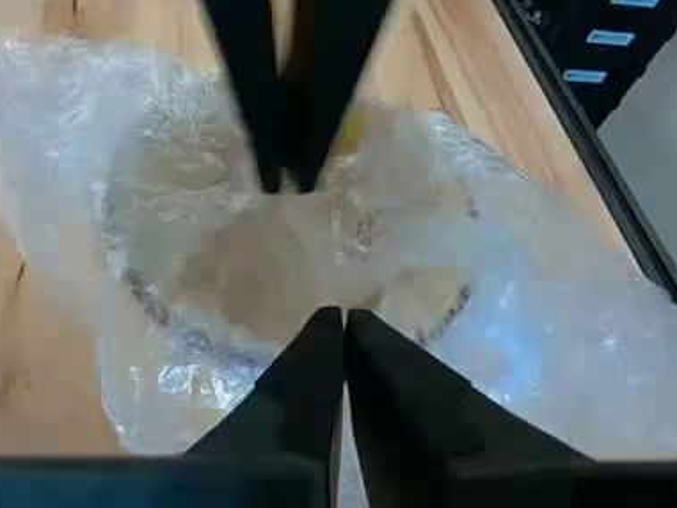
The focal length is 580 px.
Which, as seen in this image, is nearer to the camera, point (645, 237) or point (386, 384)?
point (386, 384)

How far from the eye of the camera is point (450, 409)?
7.0 cm

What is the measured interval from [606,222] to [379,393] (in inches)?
10.71

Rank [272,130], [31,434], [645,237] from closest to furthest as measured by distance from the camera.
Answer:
[272,130] → [31,434] → [645,237]

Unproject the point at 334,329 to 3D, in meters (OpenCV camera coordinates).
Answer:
(-0.001, 0.013, 0.097)

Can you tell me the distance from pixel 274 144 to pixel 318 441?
0.062m

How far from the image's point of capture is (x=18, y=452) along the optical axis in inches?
7.38

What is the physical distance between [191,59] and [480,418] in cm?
31.4

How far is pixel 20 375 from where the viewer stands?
202 millimetres

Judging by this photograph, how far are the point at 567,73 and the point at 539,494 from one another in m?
0.628

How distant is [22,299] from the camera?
21.9cm

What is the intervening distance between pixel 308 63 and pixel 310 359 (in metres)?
0.052

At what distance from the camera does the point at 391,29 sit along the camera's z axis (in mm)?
394

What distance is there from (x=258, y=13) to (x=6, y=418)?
0.577 feet

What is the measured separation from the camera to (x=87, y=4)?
343mm

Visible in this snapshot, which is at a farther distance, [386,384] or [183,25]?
[183,25]

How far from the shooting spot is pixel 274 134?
106mm

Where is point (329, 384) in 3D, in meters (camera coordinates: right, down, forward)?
(-0.001, 0.017, 0.076)

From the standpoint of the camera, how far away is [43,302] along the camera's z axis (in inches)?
8.68

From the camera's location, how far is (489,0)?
44.6 cm

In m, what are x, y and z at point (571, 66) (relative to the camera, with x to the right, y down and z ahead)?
(0.231, -0.188, 0.588)

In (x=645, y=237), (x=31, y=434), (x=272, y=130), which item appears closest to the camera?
(x=272, y=130)

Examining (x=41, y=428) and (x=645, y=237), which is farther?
(x=645, y=237)
